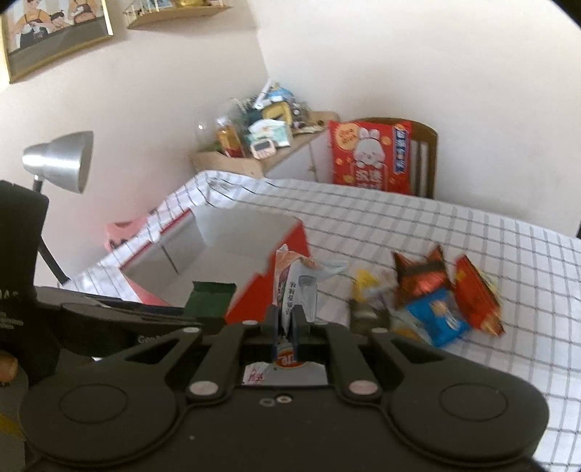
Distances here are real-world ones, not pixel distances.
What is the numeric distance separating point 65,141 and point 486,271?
0.806m

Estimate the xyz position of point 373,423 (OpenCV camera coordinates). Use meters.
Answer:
(0.018, 0.036, 0.045)

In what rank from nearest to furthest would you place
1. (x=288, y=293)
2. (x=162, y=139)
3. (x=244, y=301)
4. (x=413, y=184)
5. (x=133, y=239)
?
1. (x=288, y=293)
2. (x=244, y=301)
3. (x=133, y=239)
4. (x=162, y=139)
5. (x=413, y=184)

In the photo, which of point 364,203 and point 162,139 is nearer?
point 364,203

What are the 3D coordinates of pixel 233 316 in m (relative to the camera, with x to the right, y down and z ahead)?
(-0.060, 0.080, 0.303)

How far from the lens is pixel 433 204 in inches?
20.72

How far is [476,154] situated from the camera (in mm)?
863

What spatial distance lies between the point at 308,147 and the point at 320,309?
2.476 ft

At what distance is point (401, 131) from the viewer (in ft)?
3.082

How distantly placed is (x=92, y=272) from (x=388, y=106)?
1209 mm

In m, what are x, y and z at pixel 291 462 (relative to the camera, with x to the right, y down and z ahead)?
(0.001, 0.037, 0.036)

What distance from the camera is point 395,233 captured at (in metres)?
0.486

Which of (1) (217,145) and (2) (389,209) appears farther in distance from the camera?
(1) (217,145)

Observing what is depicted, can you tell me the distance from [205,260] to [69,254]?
515mm

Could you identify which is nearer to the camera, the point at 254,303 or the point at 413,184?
the point at 254,303

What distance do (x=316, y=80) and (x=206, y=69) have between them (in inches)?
19.58

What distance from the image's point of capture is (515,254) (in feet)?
1.173

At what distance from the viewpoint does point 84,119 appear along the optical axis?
58.7cm

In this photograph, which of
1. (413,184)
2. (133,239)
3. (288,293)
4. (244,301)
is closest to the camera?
(288,293)

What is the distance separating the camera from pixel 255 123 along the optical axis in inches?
38.88

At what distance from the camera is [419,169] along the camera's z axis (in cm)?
100.9

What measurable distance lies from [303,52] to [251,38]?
0.880 feet

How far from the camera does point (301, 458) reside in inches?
1.45
